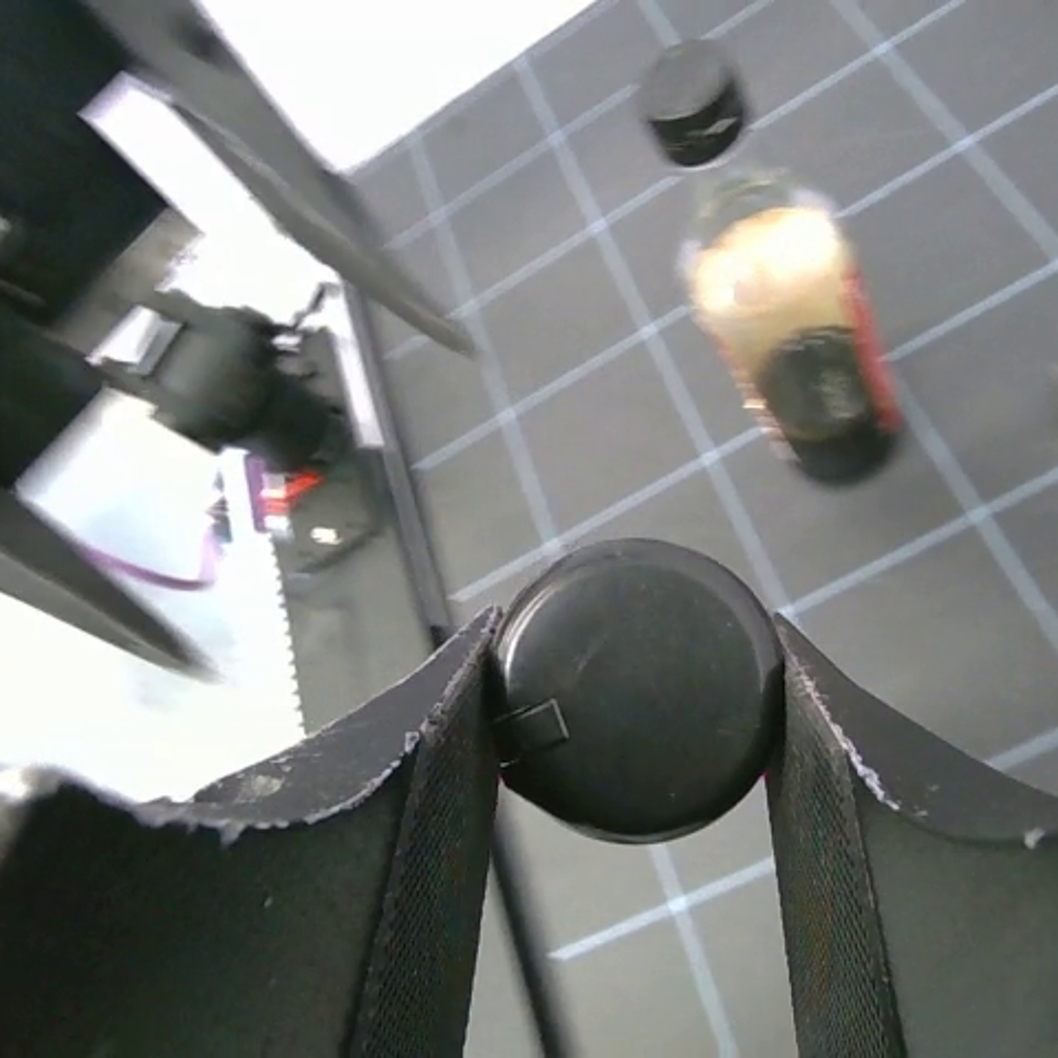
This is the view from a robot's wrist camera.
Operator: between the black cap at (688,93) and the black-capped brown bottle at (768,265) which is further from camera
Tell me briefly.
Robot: The black-capped brown bottle is the farther one.
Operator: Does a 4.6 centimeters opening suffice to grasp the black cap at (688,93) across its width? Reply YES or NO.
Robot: YES
